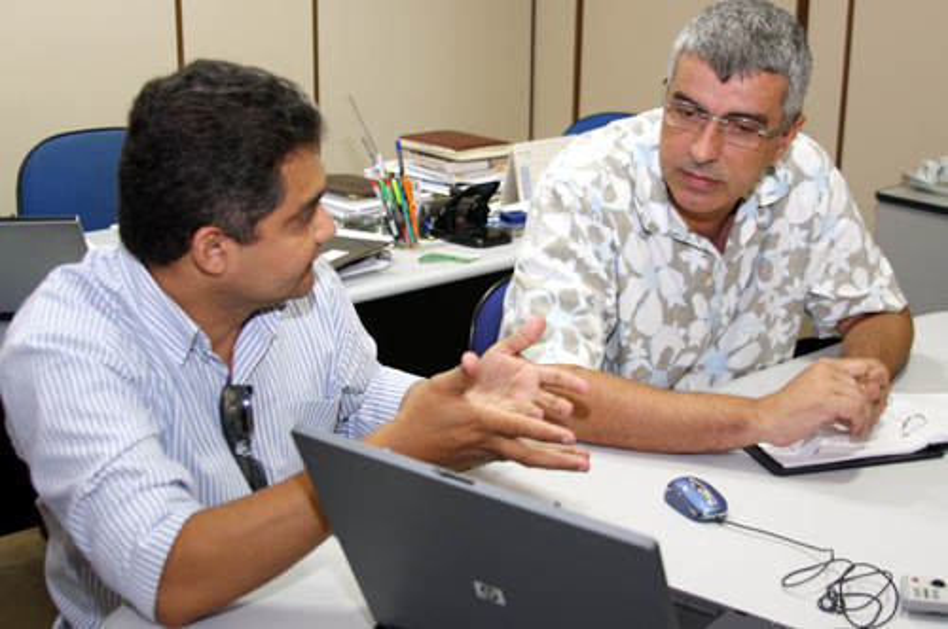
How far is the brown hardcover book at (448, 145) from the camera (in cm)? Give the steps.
Opposite edges: (398, 139), (509, 153)
Real size across the view ~ 34.9 cm
Size in pixels = sqrt((509 - 398)**2 + (153 - 139)**2) = 112 px
Focal length ~ 1000 px
Depth = focal length * real size / size in pixels = 1000 * 34.9 / 112 = 311.6 cm
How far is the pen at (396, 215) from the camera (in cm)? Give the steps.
Opposite edges: (392, 175), (407, 246)
Real size across the view ~ 19.8 cm
Size in pixels = sqrt((407 - 392)**2 + (246 - 175)**2) = 73 px
Depth = focal length * real size / size in pixels = 1000 * 19.8 / 73 = 271.2 cm
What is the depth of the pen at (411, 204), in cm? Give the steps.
Opposite edges: (405, 174), (417, 244)
Real size across the view ~ 19.1 cm
Size in pixels = sqrt((417 - 405)**2 + (244 - 174)**2) = 71 px
Depth = focal length * real size / size in pixels = 1000 * 19.1 / 71 = 269.0 cm
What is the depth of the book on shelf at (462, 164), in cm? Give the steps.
Opposite edges: (404, 159), (505, 163)
Real size across the view ~ 31.4 cm
Size in pixels = sqrt((505 - 404)**2 + (163 - 159)**2) = 101 px
Depth = focal length * real size / size in pixels = 1000 * 31.4 / 101 = 310.9 cm
